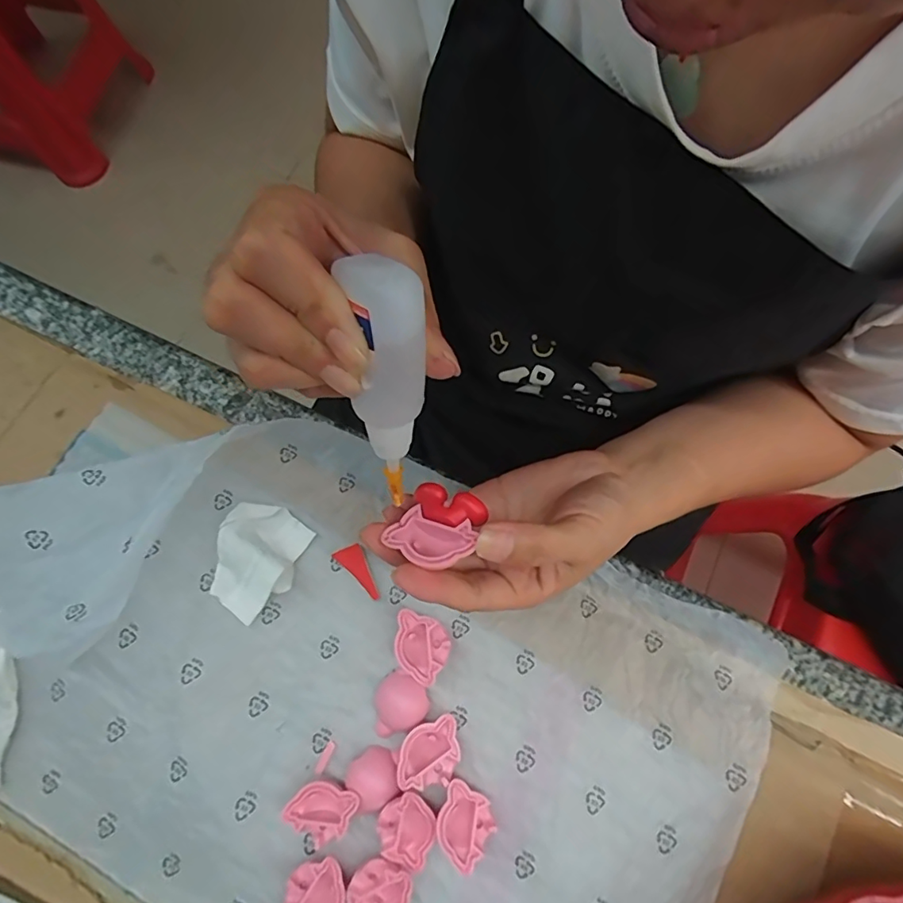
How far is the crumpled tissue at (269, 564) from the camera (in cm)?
28.4
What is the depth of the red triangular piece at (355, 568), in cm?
29.1
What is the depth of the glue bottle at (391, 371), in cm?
17.0
